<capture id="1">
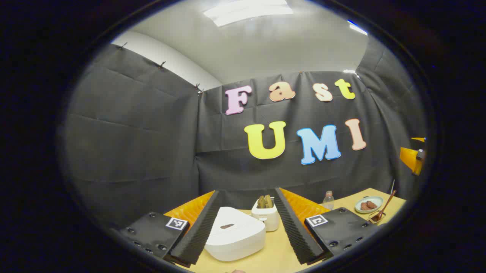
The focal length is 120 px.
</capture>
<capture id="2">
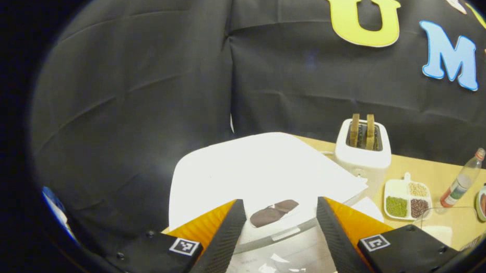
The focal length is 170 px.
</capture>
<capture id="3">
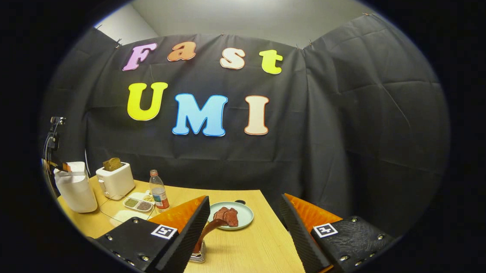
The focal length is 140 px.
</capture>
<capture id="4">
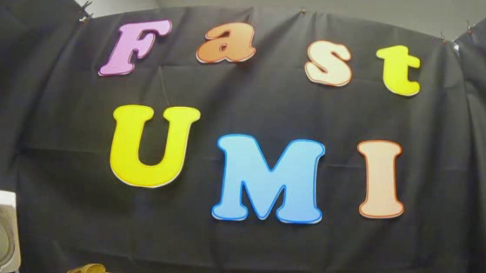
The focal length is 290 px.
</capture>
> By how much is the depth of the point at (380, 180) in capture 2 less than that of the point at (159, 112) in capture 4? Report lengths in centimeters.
72.6 centimeters
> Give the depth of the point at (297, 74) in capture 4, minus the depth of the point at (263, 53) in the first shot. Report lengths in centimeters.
-103.7 centimeters
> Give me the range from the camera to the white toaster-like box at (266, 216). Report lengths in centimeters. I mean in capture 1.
46.8 centimeters
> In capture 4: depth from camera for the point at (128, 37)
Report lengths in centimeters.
112.8 centimeters
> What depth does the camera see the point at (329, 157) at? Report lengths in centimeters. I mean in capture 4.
89.1 centimeters
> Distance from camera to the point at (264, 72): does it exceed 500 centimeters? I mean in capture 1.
Nope
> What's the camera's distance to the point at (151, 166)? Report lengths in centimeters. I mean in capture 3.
78.0 centimeters
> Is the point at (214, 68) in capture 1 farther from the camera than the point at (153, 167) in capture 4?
Yep
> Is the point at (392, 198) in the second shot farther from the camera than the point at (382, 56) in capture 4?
Nope
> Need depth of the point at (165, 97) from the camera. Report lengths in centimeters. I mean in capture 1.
98.6 centimeters
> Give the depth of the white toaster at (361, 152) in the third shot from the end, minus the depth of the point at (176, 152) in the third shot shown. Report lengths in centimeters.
-53.2 centimeters
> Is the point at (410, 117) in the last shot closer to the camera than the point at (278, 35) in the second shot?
Nope
